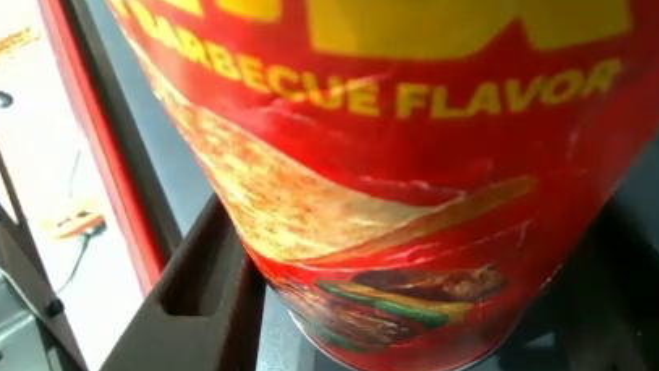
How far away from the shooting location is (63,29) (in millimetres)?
245

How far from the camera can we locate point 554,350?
0.14 metres

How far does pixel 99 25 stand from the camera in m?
0.23

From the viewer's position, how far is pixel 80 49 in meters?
0.24

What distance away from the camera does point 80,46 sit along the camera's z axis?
0.798 ft

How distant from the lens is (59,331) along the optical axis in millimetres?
342

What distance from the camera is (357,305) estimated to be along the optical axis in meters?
0.09

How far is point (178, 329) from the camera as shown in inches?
3.34
